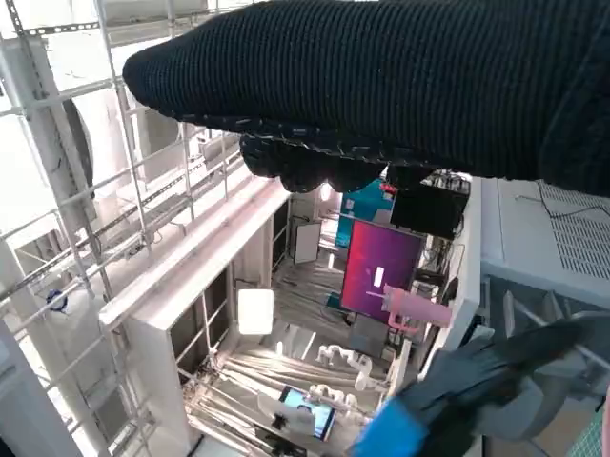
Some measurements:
Are the camera and the surface at <419, 46> separated by more than 0.04 meters?
Yes
So how far away from us is the surface at <474, 58> in this picture? Use metres. Tell me briefly.
The depth of the surface at <474, 58> is 0.060 meters.
What's the distance to the surface at <325, 51> from the camera position? Use metres. Answer in a sentence.
The distance between the camera and the surface at <325, 51> comes out to 0.067 meters.
